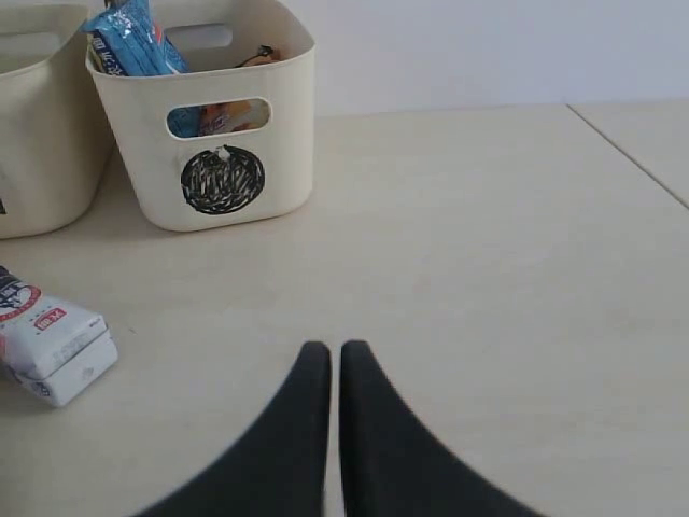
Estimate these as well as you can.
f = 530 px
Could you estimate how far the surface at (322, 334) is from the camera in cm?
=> 36.9cm.
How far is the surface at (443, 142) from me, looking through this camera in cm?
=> 60.4cm.
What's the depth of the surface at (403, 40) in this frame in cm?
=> 61.8cm.
